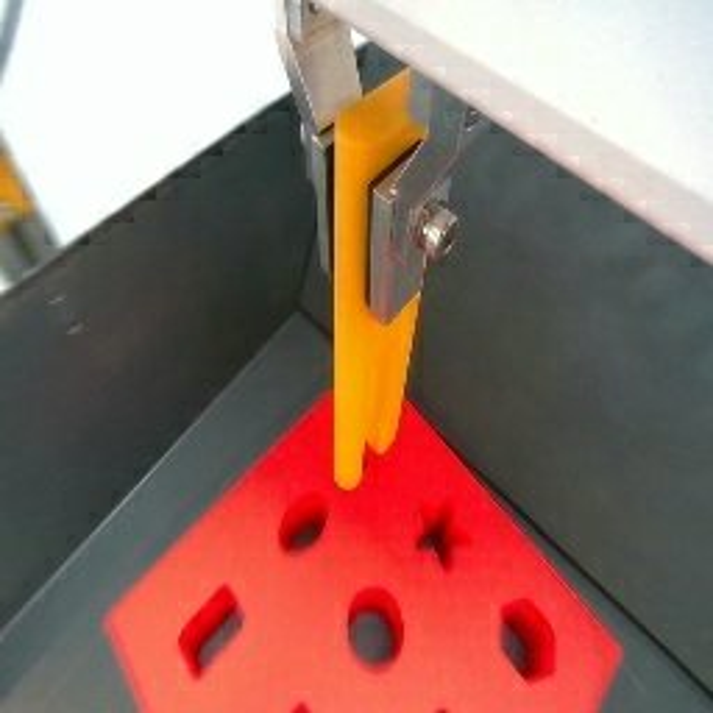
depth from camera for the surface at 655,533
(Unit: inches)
12.1 inches
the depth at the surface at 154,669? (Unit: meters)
0.253 meters
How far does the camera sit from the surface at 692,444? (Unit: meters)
0.295 meters
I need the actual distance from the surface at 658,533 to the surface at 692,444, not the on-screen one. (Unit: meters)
0.053 meters
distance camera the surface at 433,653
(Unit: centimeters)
26.3 centimeters
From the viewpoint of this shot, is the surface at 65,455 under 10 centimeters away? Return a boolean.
false
